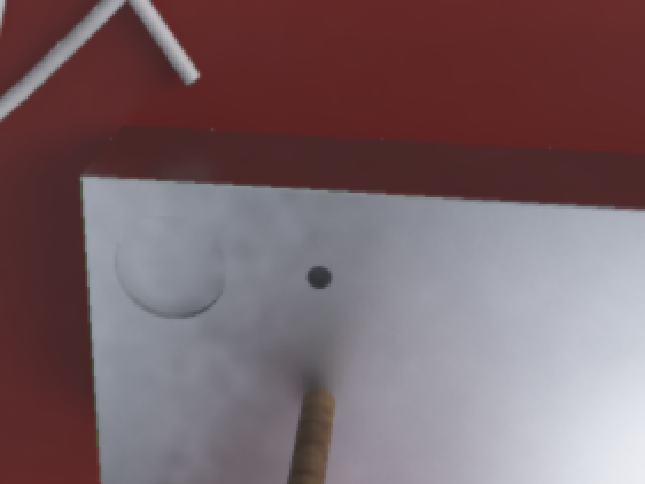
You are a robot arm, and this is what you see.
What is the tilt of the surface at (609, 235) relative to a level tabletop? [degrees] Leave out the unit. 0
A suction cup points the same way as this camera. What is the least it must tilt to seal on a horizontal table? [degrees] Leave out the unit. 23
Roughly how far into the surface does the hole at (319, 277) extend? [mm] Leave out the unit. 6
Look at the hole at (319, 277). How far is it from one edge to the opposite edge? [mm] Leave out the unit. 7
